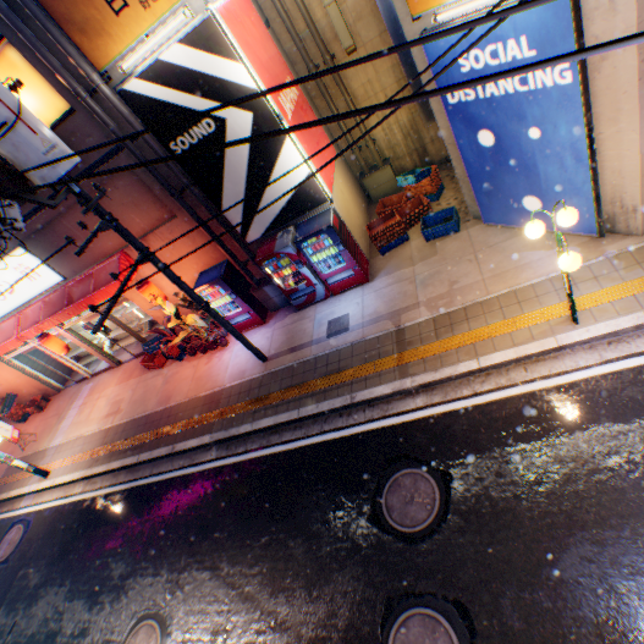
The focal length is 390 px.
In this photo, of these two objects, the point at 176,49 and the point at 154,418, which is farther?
the point at 154,418

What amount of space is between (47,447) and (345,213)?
13.9 metres

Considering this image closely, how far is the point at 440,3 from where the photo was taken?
6291 millimetres

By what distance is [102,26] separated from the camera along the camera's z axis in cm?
762

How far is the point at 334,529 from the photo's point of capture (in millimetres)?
7024

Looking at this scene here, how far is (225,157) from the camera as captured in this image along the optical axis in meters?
9.23

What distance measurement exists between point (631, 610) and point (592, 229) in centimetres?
629

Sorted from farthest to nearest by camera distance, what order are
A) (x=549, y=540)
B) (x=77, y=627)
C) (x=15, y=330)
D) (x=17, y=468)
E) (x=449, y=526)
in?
(x=17, y=468) → (x=15, y=330) → (x=77, y=627) → (x=449, y=526) → (x=549, y=540)

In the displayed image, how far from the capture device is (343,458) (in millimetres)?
7857

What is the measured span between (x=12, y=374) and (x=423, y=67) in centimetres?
1883

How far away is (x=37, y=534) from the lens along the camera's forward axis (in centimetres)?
1207

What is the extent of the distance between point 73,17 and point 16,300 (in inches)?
389

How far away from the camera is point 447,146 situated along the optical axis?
8.74 m

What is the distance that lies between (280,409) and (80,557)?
665 centimetres

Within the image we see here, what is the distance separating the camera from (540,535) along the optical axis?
5295 mm

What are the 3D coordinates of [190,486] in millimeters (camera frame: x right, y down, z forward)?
(-3233, 4087, 9781)

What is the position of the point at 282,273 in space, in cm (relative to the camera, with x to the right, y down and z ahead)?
(-105, -135, 1090)

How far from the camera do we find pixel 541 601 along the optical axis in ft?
15.9

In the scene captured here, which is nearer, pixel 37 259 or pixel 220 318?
pixel 220 318

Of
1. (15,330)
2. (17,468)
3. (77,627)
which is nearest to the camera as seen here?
(77,627)

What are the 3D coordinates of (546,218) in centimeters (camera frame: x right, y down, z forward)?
(475, -218, 804)

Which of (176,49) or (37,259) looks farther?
(37,259)

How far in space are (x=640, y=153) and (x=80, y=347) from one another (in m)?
20.4
